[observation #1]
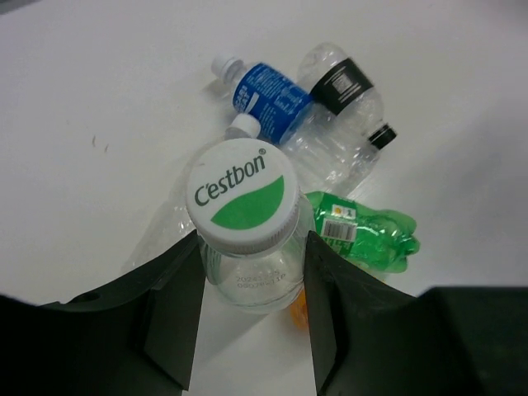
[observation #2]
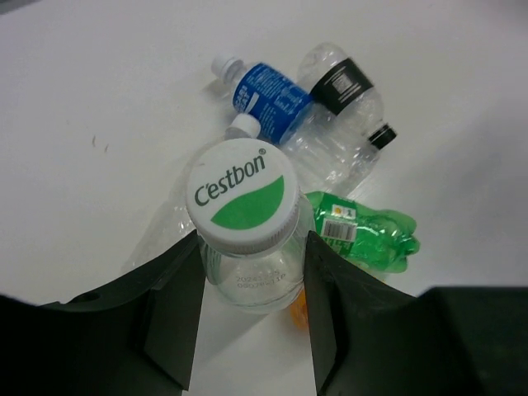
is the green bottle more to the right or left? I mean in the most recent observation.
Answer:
Right.
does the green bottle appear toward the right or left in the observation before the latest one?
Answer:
Right.
